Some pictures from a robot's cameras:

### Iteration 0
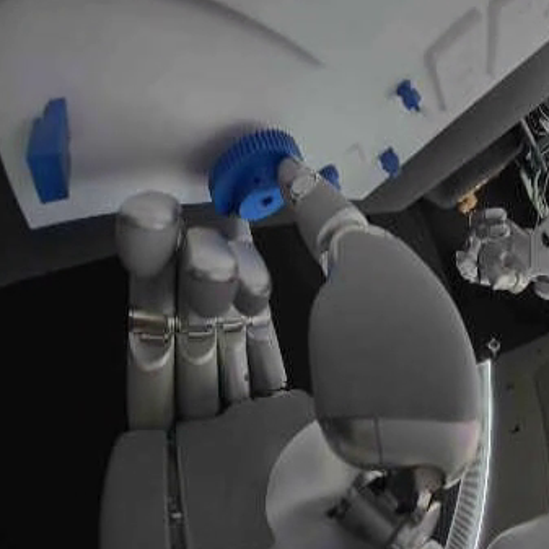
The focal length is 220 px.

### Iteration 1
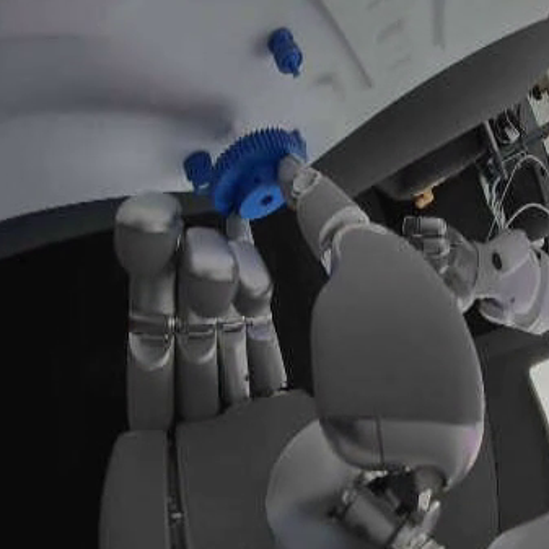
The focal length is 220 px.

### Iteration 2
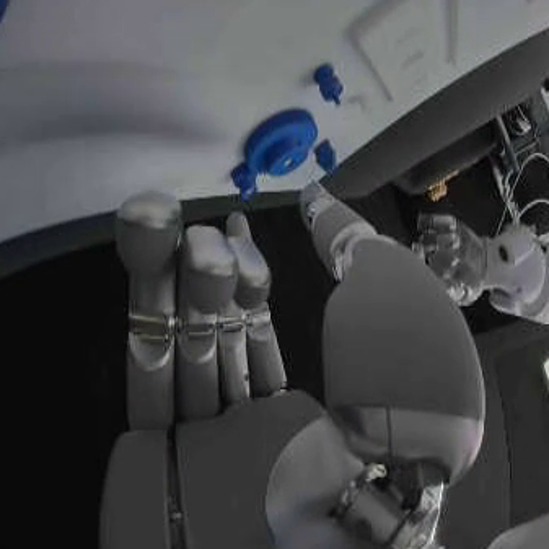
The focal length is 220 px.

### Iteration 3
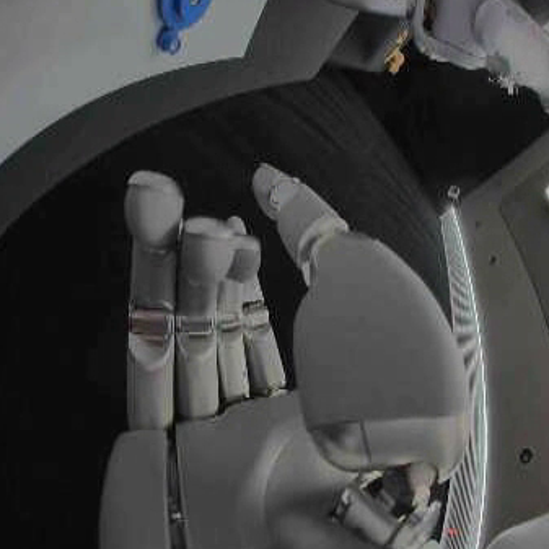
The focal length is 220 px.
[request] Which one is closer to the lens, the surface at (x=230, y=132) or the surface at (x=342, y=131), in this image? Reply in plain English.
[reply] Of the surface at (x=230, y=132) and the surface at (x=342, y=131), the shallower in depth is the surface at (x=230, y=132).
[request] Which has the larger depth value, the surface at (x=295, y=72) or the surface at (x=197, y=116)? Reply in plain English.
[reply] Out of the surface at (x=295, y=72) and the surface at (x=197, y=116), the one further from the camera is the surface at (x=197, y=116).
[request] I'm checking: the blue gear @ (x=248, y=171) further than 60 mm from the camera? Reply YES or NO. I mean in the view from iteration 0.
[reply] YES.
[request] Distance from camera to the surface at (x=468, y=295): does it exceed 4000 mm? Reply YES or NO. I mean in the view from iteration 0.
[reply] NO.
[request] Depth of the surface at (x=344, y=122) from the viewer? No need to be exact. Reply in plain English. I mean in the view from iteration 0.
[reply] Seen from the camera, the surface at (x=344, y=122) lies at a depth of 147 mm.
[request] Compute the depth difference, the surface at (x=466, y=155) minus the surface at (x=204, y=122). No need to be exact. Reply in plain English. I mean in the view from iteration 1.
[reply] Along the optical axis, the surface at (x=466, y=155) is offset behind the surface at (x=204, y=122) by 725 mm.
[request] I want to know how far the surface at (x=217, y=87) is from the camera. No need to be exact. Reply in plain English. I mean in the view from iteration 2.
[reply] Relative to the camera, the surface at (x=217, y=87) sits at a depth of 95 mm.
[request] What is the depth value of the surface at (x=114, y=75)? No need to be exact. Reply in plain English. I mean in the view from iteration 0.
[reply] The surface at (x=114, y=75) sits 60 mm from the camera.
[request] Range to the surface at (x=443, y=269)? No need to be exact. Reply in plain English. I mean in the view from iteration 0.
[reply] Measured from the camera, the surface at (x=443, y=269) is 2057 mm away.
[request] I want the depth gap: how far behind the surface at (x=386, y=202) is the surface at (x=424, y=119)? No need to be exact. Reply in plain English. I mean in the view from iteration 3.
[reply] The surface at (x=424, y=119) is farther from the camera than the surface at (x=386, y=202) by 434 mm.
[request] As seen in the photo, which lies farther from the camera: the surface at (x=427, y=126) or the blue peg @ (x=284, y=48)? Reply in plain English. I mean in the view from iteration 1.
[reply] Of the surface at (x=427, y=126) and the blue peg @ (x=284, y=48), the one farther from the camera is the surface at (x=427, y=126).
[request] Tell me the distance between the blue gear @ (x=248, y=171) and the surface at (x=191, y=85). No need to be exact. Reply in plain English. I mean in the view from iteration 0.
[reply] The estimated distance from the surface at (x=191, y=85) to the blue gear @ (x=248, y=171) is 52 mm.
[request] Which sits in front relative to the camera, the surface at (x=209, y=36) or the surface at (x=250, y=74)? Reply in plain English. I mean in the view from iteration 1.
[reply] Looking at the surface at (x=209, y=36) and the surface at (x=250, y=74), the camera sits closer to the surface at (x=209, y=36).
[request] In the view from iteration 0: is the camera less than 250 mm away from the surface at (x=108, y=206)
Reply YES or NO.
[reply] YES.
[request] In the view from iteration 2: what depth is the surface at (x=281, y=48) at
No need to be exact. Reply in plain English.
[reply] The range from the camera to the surface at (x=281, y=48) is 86 mm.
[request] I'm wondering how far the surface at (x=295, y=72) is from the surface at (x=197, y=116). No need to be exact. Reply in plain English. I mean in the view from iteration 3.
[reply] distance from the surface at (x=197, y=116) to the surface at (x=295, y=72) is roughly 504 mm
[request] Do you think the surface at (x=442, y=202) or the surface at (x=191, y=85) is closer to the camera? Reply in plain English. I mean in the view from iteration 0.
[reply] Weighing the surface at (x=442, y=202) against the surface at (x=191, y=85) for camera distance, the nearer is the surface at (x=191, y=85).
